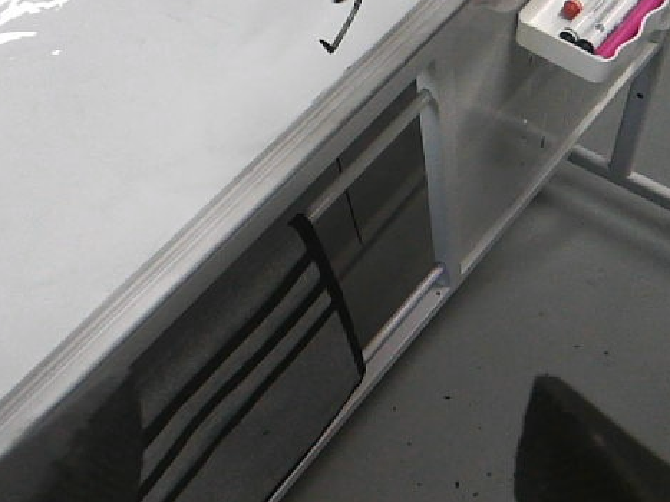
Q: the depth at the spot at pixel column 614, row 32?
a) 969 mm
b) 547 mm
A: b
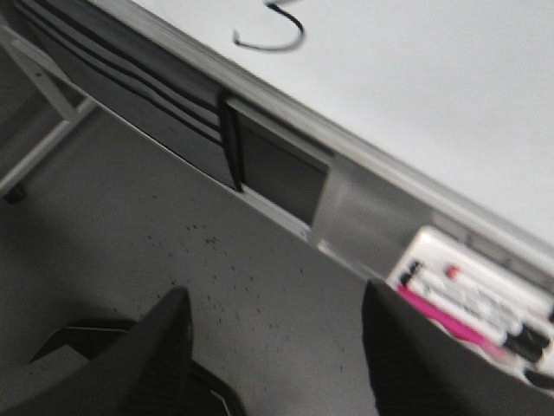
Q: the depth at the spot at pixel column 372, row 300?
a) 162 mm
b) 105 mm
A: b
